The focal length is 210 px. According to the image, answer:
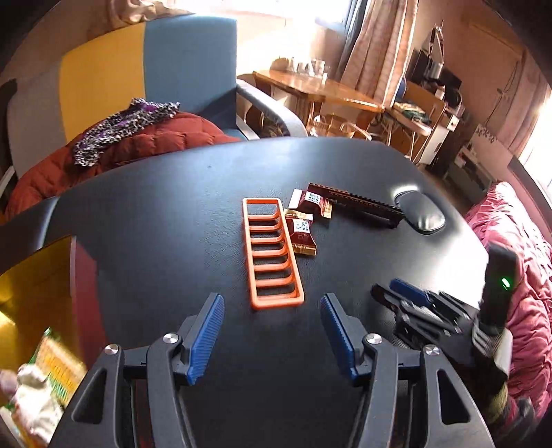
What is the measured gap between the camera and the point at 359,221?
30.5 centimetres

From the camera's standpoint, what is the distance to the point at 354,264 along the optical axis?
0.840ft

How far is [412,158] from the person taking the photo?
152.7 cm

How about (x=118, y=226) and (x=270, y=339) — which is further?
(x=118, y=226)

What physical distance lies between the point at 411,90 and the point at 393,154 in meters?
1.619

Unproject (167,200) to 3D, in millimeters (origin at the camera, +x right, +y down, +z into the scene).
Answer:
(-148, -58, 274)

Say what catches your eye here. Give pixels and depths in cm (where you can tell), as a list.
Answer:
- black leather table [173, 214]: 26.1 cm
- red jacket [138, 148]: 40.7 cm
- dark toothed bar [362, 205]: 30.0 cm
- orange slotted rack [273, 253]: 24.2 cm
- wooden table [317, 90]: 72.2 cm
- pink quilt [518, 248]

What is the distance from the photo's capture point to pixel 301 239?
0.250 meters

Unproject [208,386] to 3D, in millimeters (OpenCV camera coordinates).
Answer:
(-57, 131, 152)

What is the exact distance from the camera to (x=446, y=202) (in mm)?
423

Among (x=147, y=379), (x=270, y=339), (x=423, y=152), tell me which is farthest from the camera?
(x=423, y=152)

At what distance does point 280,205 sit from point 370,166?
29.1cm

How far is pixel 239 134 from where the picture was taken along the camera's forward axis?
813mm

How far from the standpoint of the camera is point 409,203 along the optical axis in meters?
0.368

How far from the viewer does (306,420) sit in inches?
5.58

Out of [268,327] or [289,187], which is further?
[289,187]

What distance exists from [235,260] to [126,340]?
0.153 metres

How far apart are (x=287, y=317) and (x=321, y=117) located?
1.110 metres
